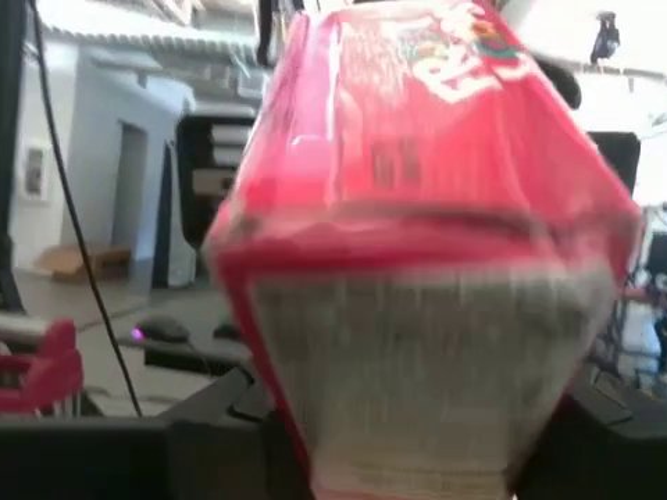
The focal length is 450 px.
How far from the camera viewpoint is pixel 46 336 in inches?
15.83

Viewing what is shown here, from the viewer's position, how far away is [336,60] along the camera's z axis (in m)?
0.065

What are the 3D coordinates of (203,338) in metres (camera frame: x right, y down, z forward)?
(-0.276, 0.190, 0.992)

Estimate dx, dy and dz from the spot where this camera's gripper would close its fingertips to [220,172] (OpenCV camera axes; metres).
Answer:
(-0.067, -0.052, 0.088)

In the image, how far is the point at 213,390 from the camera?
6.8 centimetres

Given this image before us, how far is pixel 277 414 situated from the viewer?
6.5 centimetres

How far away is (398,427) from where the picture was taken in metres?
0.064

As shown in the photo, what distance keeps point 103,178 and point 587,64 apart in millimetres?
4798

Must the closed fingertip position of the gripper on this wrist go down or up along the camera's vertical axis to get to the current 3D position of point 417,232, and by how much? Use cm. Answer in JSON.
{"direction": "up", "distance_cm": 2.1}

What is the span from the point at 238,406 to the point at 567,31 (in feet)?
13.454

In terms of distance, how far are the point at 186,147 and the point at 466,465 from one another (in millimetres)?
162

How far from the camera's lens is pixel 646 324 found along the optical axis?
3.954 meters

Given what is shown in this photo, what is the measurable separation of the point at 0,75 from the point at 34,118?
5.470 m

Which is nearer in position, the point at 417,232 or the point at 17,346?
the point at 417,232

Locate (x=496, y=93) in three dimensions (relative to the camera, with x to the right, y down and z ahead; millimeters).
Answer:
(22, -21, 59)

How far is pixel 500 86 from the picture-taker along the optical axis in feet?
0.195

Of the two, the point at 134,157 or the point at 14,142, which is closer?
the point at 14,142

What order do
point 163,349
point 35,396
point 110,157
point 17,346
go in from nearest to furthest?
point 35,396, point 17,346, point 163,349, point 110,157

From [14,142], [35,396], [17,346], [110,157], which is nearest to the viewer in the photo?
[35,396]

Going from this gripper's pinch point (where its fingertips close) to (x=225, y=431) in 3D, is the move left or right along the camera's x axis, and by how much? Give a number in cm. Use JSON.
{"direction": "left", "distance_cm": 3.2}

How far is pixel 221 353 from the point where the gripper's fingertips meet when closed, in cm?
87.4

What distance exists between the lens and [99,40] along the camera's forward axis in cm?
466.4

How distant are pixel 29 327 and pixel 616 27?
415.3 cm

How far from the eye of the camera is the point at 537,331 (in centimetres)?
5.1

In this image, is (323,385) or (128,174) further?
(128,174)

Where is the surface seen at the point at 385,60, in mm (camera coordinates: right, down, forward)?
(8, -28, 65)
